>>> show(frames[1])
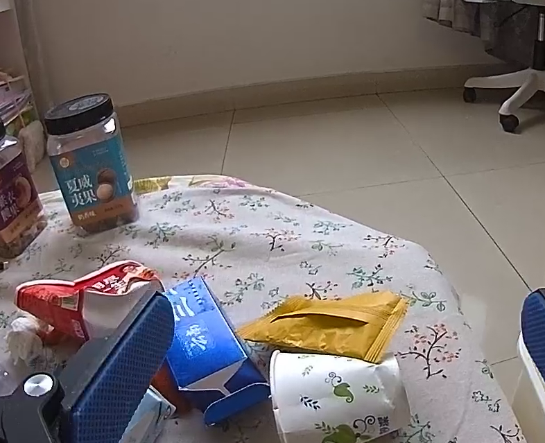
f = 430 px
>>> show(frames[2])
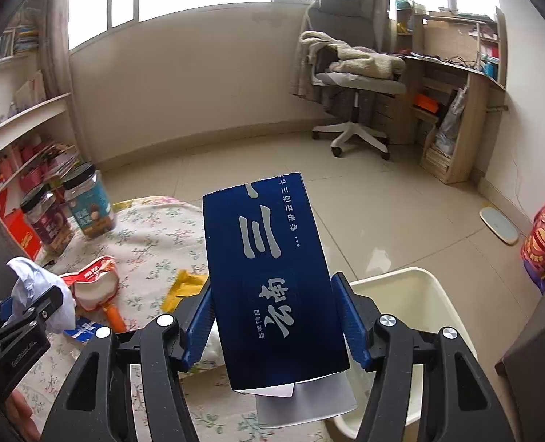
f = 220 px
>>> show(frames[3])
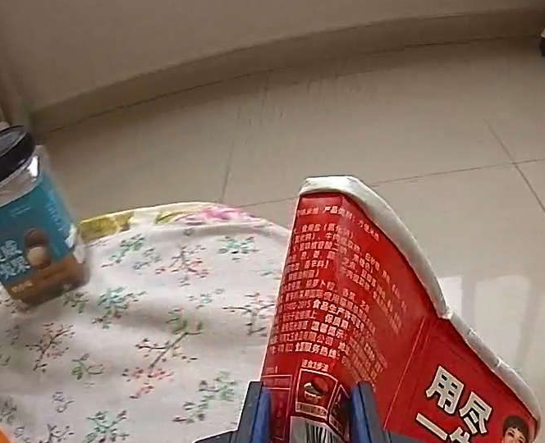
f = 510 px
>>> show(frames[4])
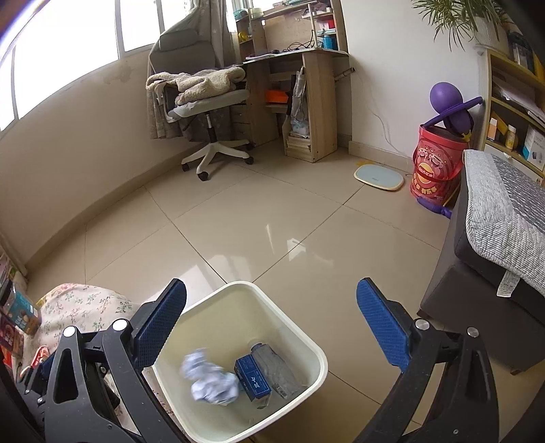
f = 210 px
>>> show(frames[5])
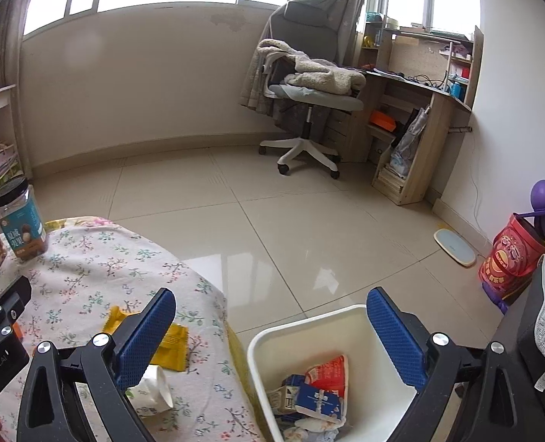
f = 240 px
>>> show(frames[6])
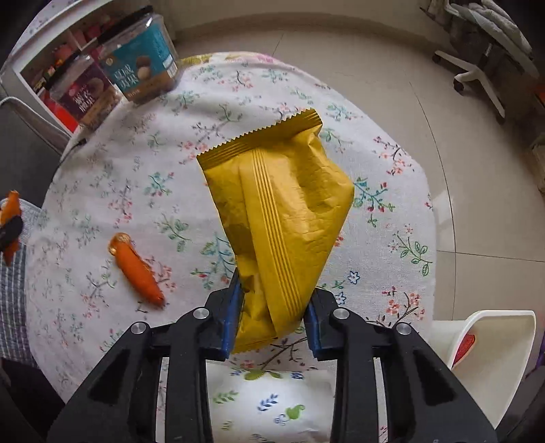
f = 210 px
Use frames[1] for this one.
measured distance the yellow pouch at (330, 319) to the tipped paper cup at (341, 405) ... 75 mm
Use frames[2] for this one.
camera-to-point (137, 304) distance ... 287 mm
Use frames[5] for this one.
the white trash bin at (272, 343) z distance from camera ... 296 mm
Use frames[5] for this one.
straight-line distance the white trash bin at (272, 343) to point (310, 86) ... 1127 mm
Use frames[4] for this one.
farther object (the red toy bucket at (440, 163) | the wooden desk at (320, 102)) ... the wooden desk
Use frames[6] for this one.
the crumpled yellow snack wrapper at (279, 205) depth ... 93 mm
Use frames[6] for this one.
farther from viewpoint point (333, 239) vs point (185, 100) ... point (185, 100)
